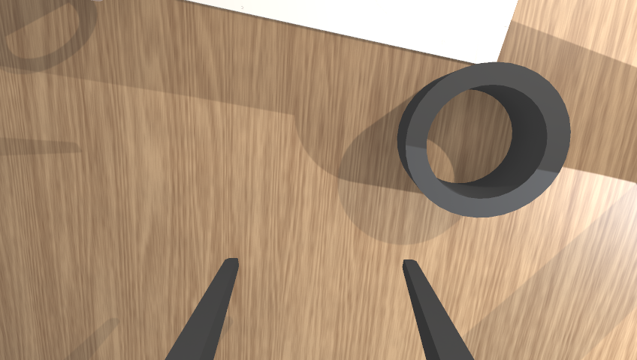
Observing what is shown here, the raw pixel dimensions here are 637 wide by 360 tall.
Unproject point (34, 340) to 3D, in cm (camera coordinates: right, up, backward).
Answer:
(-32.2, -18.2, -35.9)

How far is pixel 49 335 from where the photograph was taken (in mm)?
355

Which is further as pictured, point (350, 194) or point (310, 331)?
point (310, 331)

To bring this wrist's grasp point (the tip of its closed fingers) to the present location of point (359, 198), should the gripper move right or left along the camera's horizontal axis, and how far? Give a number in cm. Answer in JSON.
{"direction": "right", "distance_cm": 3.5}

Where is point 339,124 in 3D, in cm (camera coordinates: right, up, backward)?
(1.7, 4.7, -26.7)

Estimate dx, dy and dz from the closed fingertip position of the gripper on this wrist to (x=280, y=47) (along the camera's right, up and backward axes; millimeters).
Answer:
(-32, 149, -103)

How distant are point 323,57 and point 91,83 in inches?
8.30

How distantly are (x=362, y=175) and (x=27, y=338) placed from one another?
42.1 centimetres

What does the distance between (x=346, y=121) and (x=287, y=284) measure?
0.539ft

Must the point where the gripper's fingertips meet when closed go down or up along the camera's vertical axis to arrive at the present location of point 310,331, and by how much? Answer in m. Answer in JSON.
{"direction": "down", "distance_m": 0.109}

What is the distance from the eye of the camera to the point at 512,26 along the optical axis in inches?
9.31

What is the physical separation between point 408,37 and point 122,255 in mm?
336

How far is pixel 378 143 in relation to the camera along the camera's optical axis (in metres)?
0.267

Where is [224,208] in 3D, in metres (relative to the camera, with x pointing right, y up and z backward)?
(-0.087, -0.026, -0.296)

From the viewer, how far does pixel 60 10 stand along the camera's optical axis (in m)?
0.274

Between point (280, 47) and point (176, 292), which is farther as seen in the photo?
point (176, 292)

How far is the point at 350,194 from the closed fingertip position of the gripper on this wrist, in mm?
128

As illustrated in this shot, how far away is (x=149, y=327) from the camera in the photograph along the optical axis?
33.6 cm

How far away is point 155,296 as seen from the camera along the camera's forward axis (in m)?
0.327

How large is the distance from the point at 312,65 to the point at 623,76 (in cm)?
23.3

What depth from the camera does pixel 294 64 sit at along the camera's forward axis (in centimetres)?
26.1

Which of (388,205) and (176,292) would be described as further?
(176,292)

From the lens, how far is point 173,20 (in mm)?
265

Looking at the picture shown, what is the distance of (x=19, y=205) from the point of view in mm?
322

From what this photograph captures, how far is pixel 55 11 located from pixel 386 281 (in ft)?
1.241
